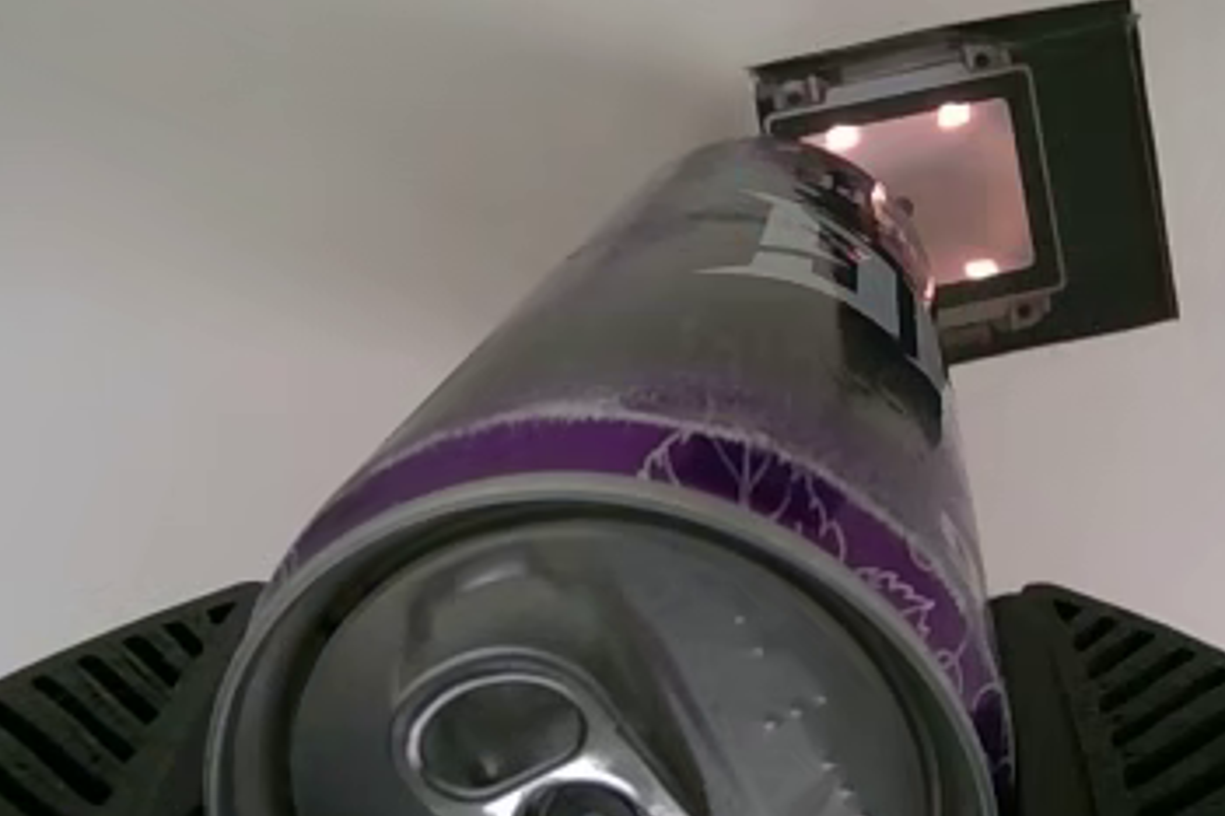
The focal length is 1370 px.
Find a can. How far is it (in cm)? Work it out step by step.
Location: (607, 761)
Endpoints: (215, 730), (981, 599)
Apparent size = √((981 - 215)² + (730 - 599)²) = 777 px
Real size ≈ 5.4 cm
Distance from the camera = focal length · real size / apparent size = 1370 · 5.4 / 777 = 9.5 cm
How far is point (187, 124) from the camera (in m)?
0.244
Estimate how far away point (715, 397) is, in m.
0.097
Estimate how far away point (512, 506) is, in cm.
9.1
